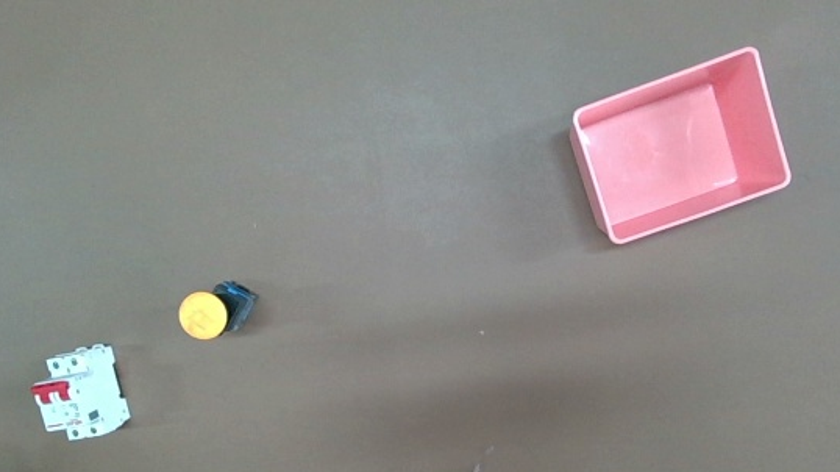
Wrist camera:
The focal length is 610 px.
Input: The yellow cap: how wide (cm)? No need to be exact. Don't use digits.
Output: four centimetres
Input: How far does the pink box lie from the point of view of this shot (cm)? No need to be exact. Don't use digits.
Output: fifty-three centimetres
